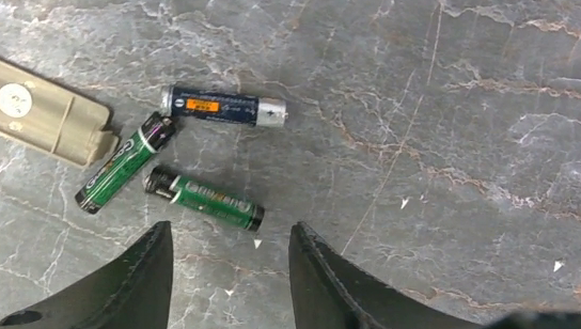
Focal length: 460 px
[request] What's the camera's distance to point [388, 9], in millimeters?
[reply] The depth is 159 millimeters.
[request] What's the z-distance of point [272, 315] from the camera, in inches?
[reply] Estimated at 7.3 inches.
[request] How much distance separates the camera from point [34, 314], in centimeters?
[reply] Its depth is about 7.0 centimeters.
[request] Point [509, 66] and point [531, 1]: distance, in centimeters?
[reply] About 2.2 centimeters apart.
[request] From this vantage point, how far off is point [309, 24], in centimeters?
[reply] Around 15.6 centimeters.
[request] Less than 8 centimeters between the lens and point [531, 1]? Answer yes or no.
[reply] No
